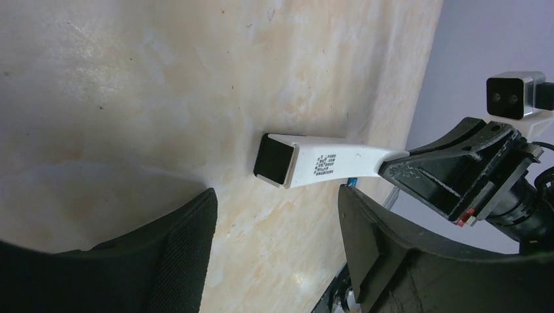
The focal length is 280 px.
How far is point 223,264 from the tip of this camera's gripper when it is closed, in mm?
74

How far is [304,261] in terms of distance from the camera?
318 millimetres

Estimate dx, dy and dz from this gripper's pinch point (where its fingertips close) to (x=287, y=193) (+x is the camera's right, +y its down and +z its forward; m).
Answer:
(0.005, 0.011, 0.082)

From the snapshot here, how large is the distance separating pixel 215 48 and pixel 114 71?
4.6 centimetres

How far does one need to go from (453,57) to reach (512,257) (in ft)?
2.137

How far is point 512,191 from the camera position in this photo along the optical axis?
26.2 centimetres

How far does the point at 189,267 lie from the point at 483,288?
8.5cm

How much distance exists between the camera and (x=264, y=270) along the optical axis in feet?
0.786

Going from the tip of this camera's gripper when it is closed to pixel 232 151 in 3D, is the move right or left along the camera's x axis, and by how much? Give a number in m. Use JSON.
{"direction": "left", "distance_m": 0.028}

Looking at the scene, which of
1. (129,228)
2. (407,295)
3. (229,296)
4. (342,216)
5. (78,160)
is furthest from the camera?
(229,296)

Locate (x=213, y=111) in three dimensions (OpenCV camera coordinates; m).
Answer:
(-0.033, -0.022, 0.137)

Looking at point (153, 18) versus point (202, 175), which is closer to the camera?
point (153, 18)

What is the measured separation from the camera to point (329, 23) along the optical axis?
0.201 metres

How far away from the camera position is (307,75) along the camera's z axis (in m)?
0.198

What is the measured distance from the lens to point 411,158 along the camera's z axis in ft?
0.844

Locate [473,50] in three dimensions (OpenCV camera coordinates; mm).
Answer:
(377, -209, 549)

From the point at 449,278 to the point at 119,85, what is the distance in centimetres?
11.0

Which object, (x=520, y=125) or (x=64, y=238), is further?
(x=520, y=125)

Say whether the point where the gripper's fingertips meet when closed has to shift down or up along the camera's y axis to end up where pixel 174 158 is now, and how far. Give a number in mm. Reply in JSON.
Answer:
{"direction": "up", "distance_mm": 19}

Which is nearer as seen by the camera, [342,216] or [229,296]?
[342,216]

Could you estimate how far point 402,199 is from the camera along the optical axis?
2.573 ft

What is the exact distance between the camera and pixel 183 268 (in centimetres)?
9.1

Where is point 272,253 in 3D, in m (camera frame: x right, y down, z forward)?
(-0.008, 0.084, 0.242)

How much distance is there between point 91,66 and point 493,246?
859 mm

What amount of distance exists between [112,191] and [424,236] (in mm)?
110

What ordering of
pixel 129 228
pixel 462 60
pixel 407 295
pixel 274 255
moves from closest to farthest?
pixel 407 295 → pixel 129 228 → pixel 274 255 → pixel 462 60

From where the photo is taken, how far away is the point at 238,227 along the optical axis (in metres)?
0.187
